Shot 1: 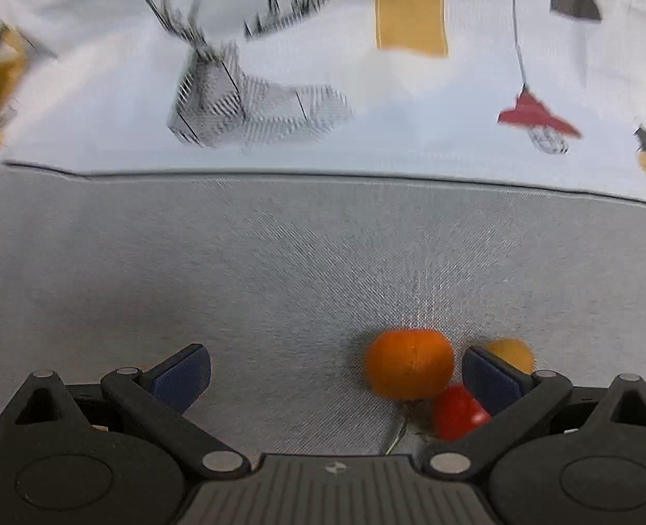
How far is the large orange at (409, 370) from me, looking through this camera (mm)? Approximately 155 millimeters
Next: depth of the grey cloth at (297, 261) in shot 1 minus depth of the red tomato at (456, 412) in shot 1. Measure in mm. Approximately 54 millimeters
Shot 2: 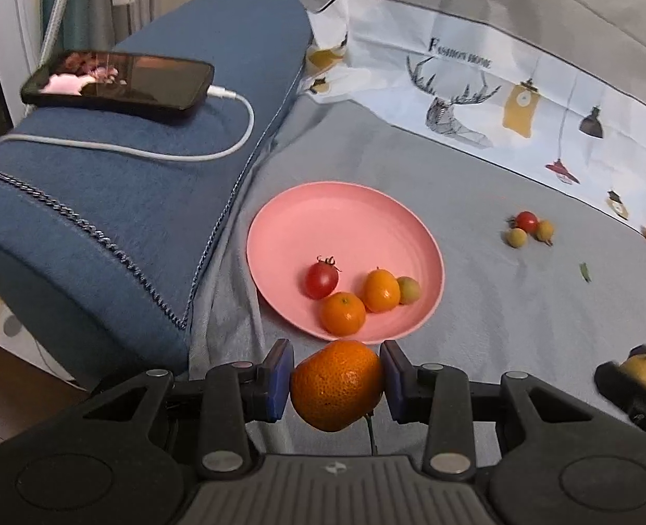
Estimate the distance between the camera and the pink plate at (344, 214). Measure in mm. Approximately 433 millimeters
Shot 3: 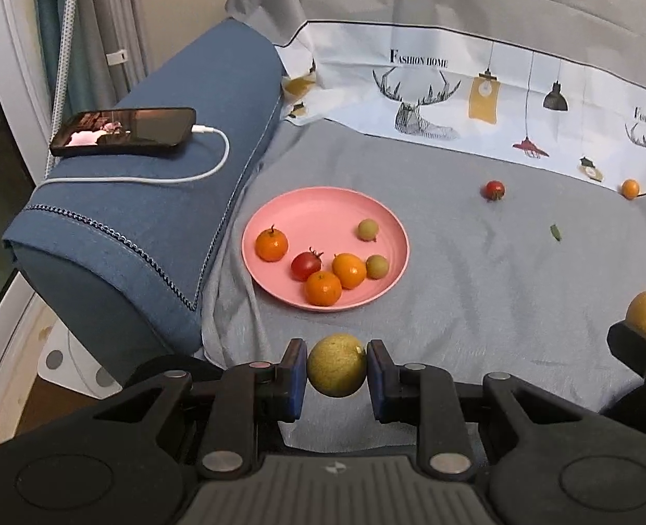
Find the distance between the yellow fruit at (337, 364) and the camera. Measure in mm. Approximately 126 millimeters
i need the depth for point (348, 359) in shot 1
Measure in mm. Approximately 180 millimeters
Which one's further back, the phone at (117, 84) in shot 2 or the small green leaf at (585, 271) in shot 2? The small green leaf
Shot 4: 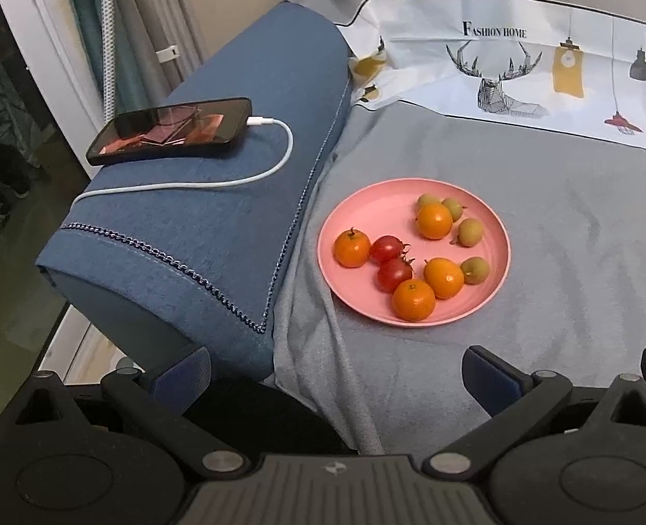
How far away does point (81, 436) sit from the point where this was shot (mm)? Approximately 60 millimeters
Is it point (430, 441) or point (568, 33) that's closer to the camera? Point (430, 441)
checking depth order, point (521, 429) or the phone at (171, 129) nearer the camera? Point (521, 429)
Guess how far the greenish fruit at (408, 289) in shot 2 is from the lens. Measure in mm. Approximately 367 millimeters
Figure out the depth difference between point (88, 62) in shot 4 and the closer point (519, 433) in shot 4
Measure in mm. Approximately 643 millimeters
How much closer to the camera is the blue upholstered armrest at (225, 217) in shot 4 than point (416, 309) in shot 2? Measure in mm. 69 millimeters
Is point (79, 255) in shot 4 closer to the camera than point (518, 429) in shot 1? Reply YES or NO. NO
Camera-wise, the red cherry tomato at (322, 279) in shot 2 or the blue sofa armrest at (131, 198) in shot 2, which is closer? The blue sofa armrest
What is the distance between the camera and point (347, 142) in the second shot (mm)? Approximately 517 millimeters
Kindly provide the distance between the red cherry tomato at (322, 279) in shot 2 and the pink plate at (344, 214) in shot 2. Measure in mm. Approximately 108 millimeters
